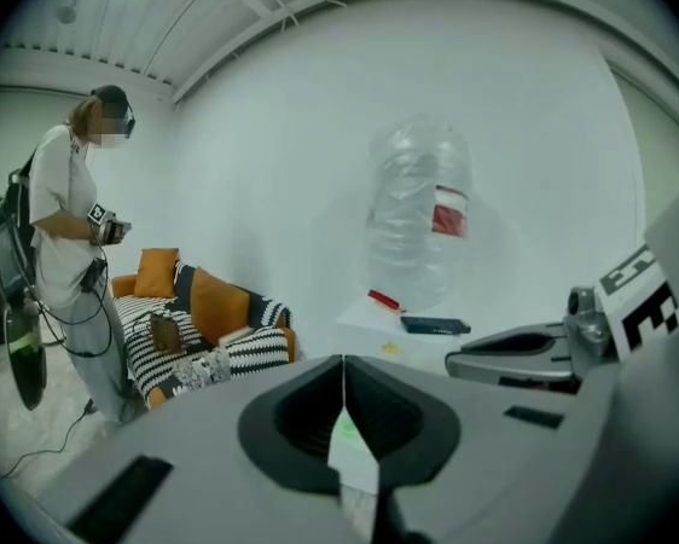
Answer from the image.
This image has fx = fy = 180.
<question>Is the spot at (x=234, y=259) further away from the camera than the spot at (x=390, y=183)?
A: Yes B: No</question>
<answer>A: Yes</answer>
<question>From this vantage point, how far off is the spot at (x=341, y=238)?
A: 3.6in B: 7.2in C: 29.6in D: 14.6in</question>
<answer>C: 29.6in</answer>
<question>does the spot at (x=280, y=268) sit further than 53in away from the lens
A: No B: Yes</question>
<answer>A: No</answer>
<question>Does the spot at (x=410, y=254) fall at a range of less than 24in from the camera?
A: Yes B: No</question>
<answer>A: Yes</answer>
<question>Estimate the distance from the camera to the spot at (x=405, y=333).
A: 14.6in B: 130.2in C: 62.8in D: 30.3in</question>
<answer>A: 14.6in</answer>
